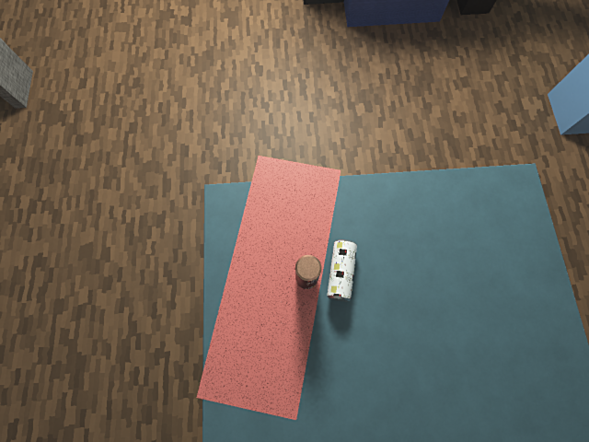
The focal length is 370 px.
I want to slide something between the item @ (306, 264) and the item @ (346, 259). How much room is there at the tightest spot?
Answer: 24mm.
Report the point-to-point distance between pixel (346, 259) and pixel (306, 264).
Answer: 125mm.
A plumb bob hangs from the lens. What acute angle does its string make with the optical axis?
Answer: 18°.
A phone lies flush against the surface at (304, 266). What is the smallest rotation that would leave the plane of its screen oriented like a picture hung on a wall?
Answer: 90°.
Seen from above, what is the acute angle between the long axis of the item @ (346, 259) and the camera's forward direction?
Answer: 11°.
